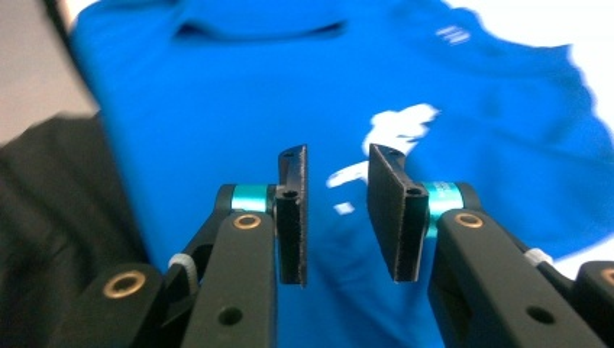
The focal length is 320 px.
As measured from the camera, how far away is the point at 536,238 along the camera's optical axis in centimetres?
13.2

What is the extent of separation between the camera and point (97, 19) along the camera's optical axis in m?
0.234

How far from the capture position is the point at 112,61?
208mm

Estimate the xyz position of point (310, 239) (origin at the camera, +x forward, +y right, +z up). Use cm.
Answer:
(13.8, 0.2, -2.9)

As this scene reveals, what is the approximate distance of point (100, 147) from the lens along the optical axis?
0.351 metres

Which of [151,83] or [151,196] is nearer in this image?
[151,196]

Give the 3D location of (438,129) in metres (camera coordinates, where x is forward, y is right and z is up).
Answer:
(0.169, 0.071, 0.024)

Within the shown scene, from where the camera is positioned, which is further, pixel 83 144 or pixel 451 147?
pixel 83 144

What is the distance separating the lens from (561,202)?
5.53 inches

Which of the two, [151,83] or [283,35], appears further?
[283,35]

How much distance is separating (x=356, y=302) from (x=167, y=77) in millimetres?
172

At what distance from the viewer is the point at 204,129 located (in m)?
0.175

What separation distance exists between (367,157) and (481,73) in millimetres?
95

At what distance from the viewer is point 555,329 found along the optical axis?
43 millimetres

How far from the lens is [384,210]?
0.092m

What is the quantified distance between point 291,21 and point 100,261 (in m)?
0.261

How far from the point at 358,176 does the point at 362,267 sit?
0.148 feet

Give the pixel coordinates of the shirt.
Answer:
(217,93)
